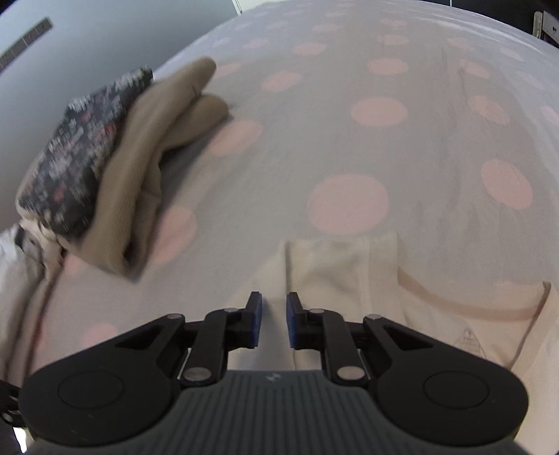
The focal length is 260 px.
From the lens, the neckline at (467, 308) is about 0.17m away.
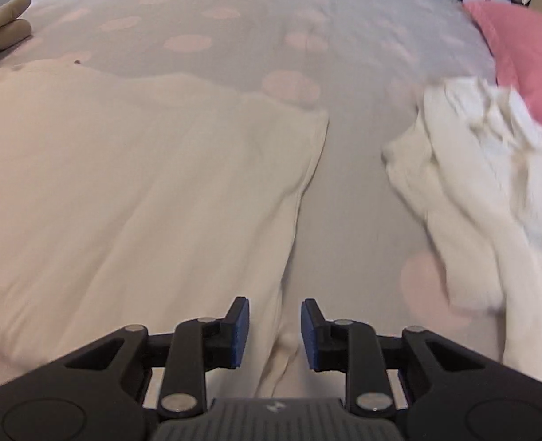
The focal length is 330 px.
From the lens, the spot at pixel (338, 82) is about 0.38m away.
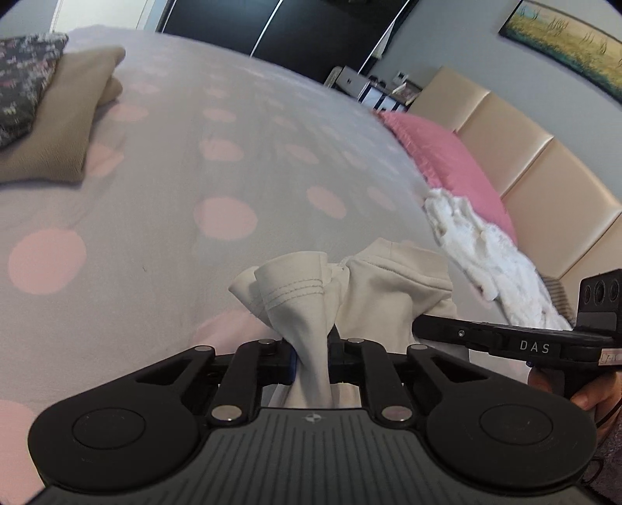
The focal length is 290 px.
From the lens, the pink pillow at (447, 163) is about 0.93m away.
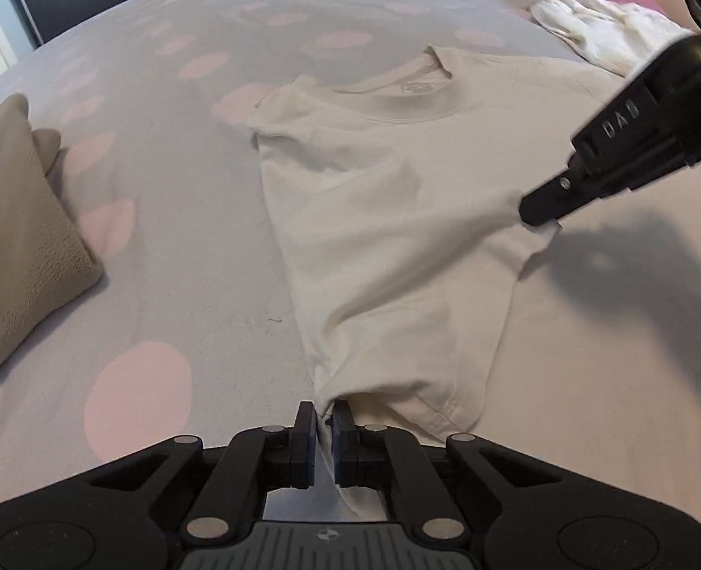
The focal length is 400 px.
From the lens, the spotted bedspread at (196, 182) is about 0.27m away.
